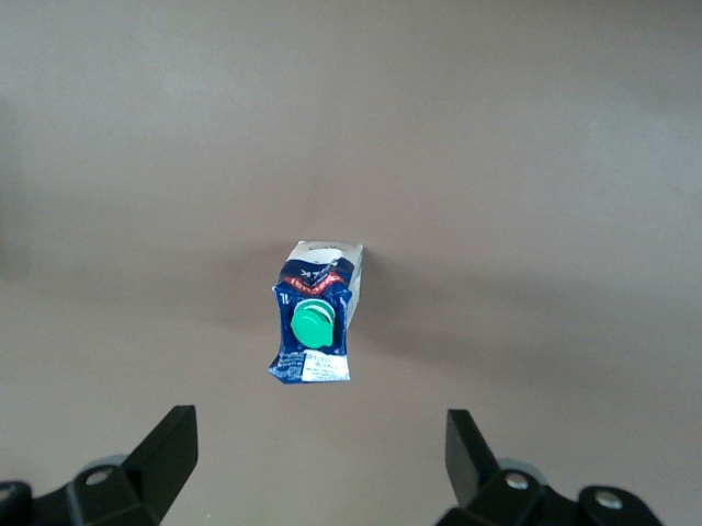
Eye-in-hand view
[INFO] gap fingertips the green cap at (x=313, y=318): 5.5 inches
